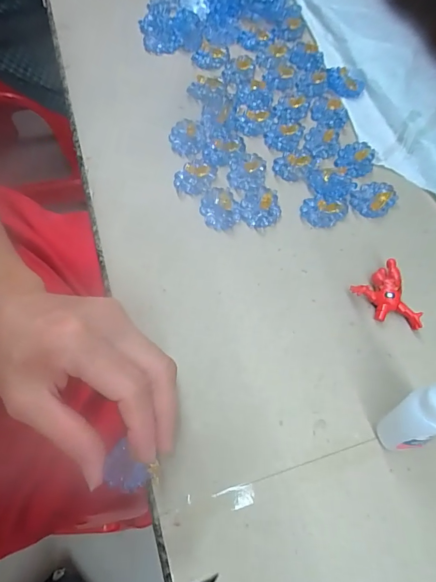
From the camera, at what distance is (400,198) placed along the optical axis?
305 millimetres

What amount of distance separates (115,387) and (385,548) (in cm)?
17.3

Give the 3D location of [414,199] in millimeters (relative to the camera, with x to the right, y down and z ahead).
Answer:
(160, -74, 305)

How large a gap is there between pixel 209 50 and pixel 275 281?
0.257 meters

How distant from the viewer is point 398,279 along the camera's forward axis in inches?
10.28

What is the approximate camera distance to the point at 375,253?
11.18 inches

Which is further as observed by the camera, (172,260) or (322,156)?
(322,156)

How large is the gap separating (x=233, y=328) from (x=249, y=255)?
0.196 feet

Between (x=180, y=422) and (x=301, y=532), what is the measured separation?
9.1 centimetres

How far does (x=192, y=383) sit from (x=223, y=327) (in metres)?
0.044

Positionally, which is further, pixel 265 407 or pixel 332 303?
pixel 332 303

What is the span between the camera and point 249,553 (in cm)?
20.8

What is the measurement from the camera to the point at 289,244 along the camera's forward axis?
292mm

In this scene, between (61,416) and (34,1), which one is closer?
(61,416)

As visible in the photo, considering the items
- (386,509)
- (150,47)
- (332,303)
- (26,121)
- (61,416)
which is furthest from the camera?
(26,121)

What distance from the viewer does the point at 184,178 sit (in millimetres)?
311

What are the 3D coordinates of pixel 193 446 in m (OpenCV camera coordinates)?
(-0.015, 0.094, 0.228)

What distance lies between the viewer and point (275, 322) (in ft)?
0.873

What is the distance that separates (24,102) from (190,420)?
0.887 metres

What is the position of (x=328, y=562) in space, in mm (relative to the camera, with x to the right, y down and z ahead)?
(61, 148, 206)

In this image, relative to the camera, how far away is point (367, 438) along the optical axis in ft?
0.761

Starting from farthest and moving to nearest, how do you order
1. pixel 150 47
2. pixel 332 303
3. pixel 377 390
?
pixel 150 47 → pixel 332 303 → pixel 377 390

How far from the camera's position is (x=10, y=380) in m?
0.189
